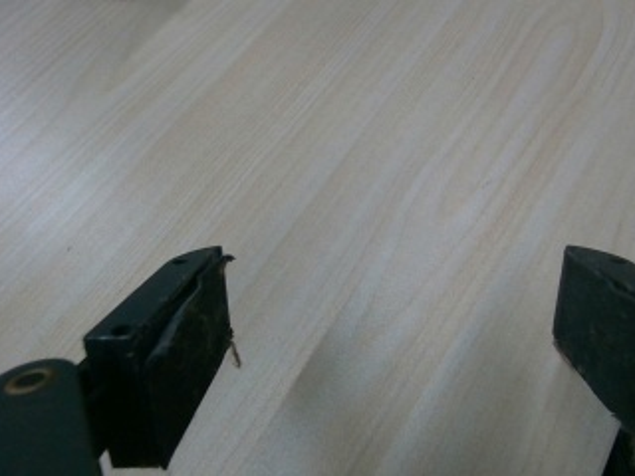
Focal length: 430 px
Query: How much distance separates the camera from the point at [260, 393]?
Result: 12.3 centimetres
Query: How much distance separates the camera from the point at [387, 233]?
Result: 13.6 centimetres
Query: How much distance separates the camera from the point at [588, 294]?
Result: 7.9 centimetres
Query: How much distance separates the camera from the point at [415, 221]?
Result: 13.5 centimetres
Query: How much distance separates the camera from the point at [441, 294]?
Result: 12.1 centimetres
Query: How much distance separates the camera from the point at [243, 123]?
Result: 17.7 centimetres
